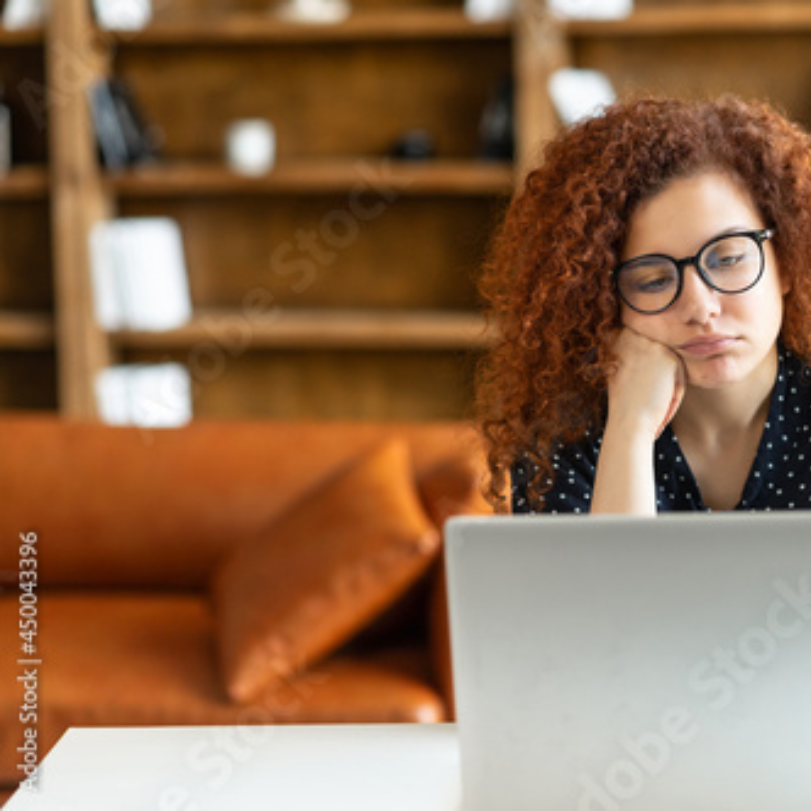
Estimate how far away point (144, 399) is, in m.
3.682
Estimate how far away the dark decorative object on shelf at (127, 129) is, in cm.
361.3
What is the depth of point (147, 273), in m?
3.656
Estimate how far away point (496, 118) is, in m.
3.564
